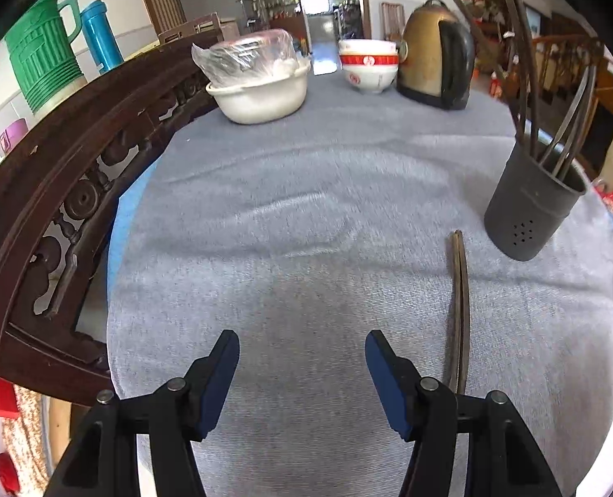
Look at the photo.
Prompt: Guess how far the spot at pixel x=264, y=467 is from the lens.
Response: About 11.4 centimetres.

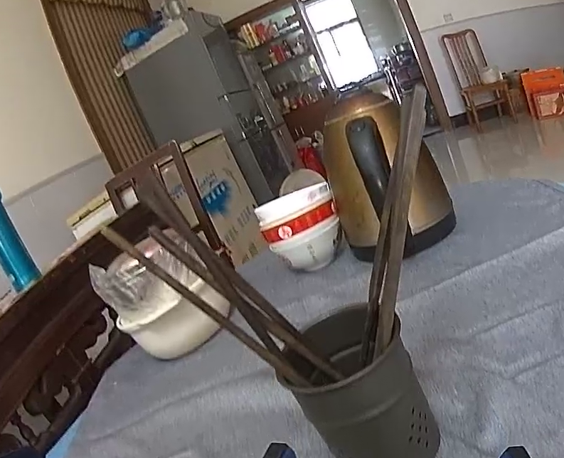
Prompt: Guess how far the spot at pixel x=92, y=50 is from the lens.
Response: About 272.1 centimetres.

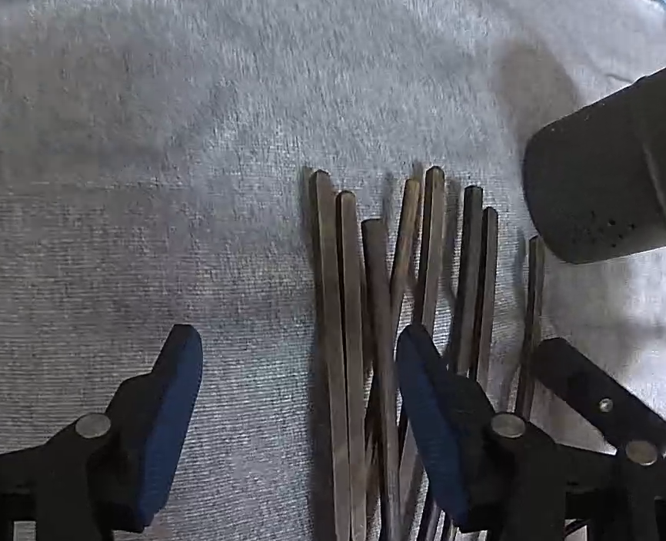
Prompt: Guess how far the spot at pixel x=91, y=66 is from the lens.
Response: About 13.2 centimetres.

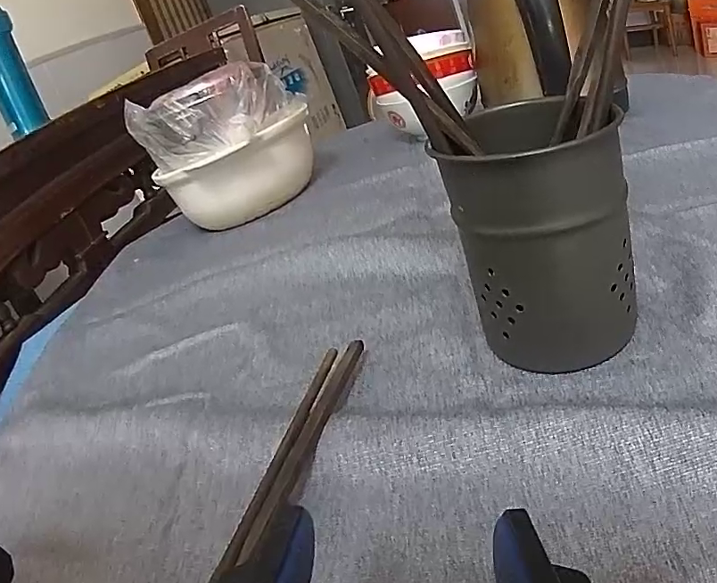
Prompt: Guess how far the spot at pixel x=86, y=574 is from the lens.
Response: About 20.9 centimetres.

